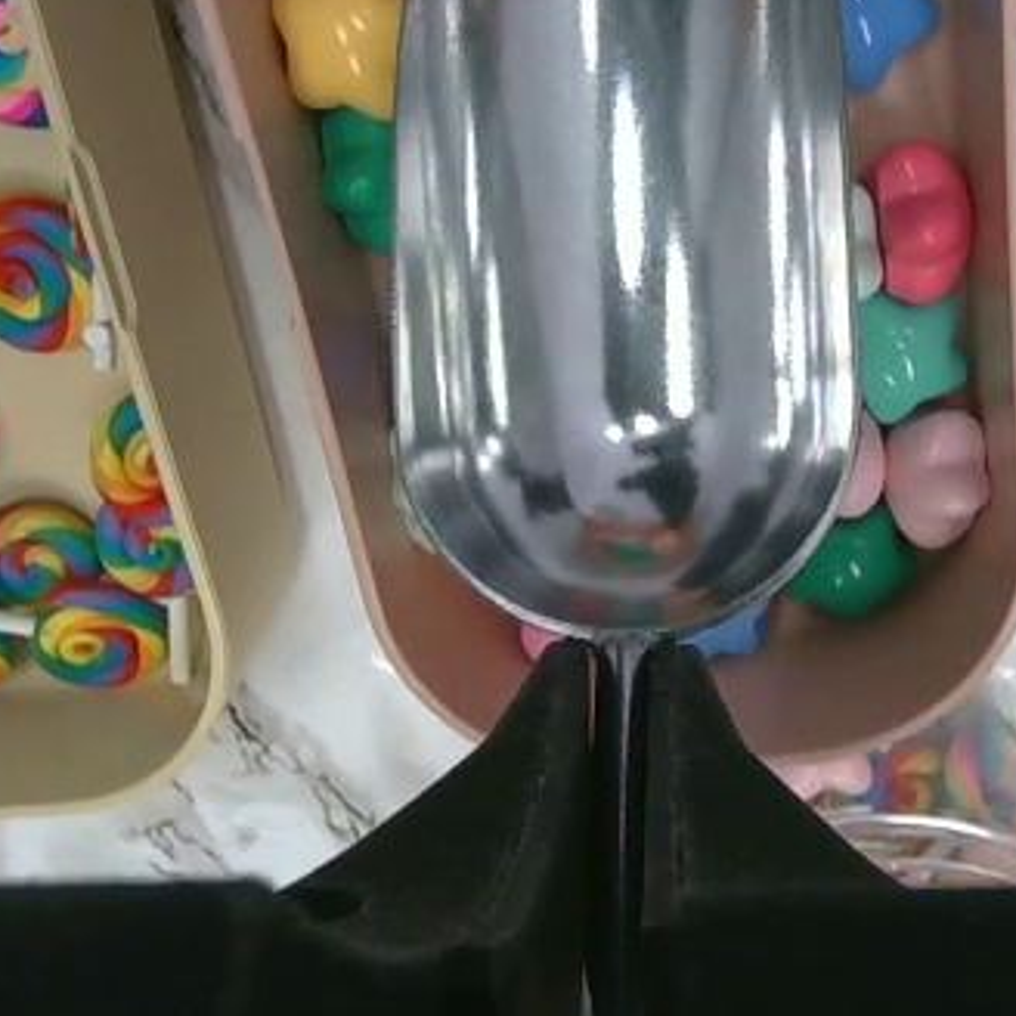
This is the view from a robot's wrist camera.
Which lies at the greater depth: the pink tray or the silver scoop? the pink tray
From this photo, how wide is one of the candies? 0.013 m
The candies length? 0.024 m
